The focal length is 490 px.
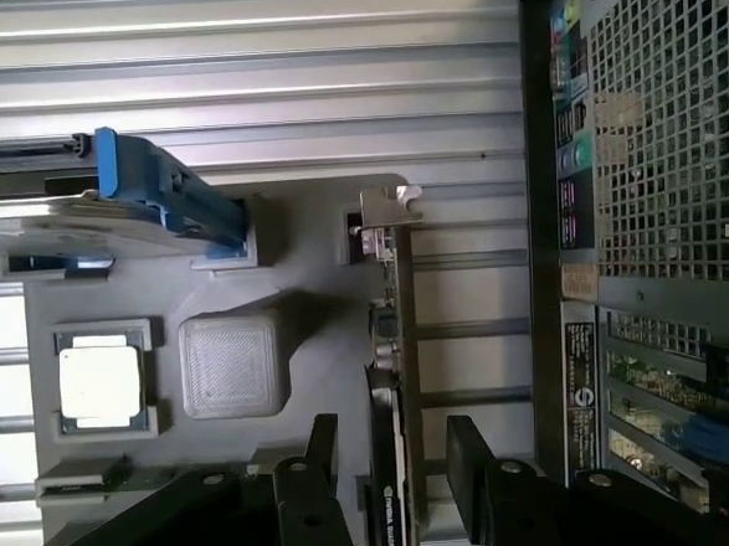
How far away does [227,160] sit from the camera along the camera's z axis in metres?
0.28

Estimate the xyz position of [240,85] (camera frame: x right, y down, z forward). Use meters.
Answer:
(-0.071, -0.107, 0.277)

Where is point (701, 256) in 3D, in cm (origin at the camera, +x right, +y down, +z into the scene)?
(10.8, -0.5, 15.8)

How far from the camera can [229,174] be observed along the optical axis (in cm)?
27.8

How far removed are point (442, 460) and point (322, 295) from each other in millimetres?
118

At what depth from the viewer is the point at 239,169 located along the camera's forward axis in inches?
10.94

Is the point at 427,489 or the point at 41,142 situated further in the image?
the point at 427,489

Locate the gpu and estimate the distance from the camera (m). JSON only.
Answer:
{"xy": [396, 348], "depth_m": 0.199}

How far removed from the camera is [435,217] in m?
0.28

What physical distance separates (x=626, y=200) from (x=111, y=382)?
10.23 inches

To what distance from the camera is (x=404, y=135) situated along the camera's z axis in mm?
278

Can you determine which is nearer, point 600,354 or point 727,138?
point 727,138

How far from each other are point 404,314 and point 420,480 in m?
0.13

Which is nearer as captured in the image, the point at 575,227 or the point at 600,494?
the point at 600,494

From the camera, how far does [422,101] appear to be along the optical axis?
27.8cm

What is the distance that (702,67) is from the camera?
0.15 metres

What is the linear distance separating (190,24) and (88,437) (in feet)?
0.77

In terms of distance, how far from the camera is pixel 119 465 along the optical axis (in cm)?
26.1

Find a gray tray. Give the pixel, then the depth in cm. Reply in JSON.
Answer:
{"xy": [326, 348], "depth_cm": 27.2}
